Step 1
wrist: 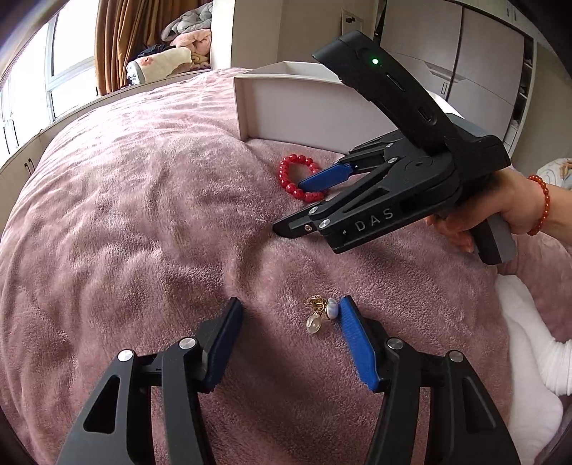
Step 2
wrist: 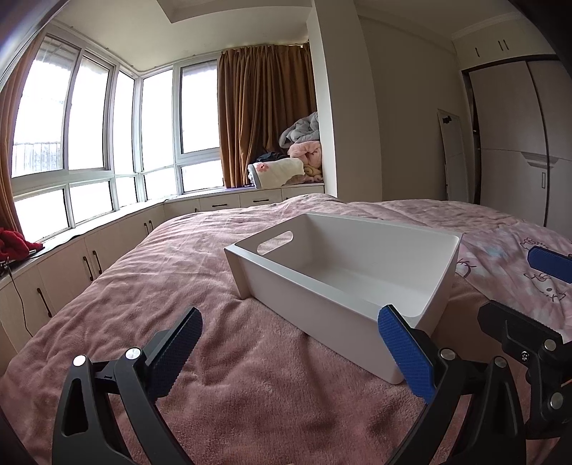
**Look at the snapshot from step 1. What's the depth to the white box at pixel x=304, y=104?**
22.2 cm

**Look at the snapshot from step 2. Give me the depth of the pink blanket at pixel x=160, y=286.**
38.1 cm

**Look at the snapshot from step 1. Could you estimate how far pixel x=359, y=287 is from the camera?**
13.4 cm

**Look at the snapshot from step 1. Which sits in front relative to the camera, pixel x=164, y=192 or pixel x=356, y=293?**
pixel x=356, y=293

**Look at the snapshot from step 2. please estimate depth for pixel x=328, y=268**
41.1 cm

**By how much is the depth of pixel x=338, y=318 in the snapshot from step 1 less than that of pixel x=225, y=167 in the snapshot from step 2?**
203.8 cm

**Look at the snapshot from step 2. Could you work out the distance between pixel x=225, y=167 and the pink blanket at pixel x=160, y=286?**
204.1 cm

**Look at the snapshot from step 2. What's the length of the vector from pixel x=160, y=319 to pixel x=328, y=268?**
31.1 cm

